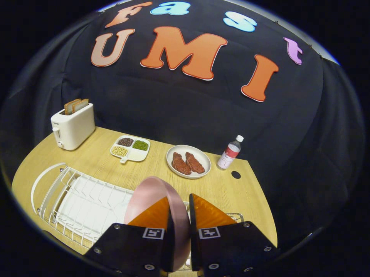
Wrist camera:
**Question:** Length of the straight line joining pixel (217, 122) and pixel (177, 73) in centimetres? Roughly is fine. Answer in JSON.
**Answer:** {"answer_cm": 33}

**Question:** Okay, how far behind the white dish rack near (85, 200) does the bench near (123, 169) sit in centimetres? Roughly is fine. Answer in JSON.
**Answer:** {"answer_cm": 16}

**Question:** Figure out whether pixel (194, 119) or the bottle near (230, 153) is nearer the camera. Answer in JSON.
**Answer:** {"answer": "bottle near (230, 153)"}

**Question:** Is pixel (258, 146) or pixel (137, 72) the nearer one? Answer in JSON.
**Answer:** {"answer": "pixel (137, 72)"}

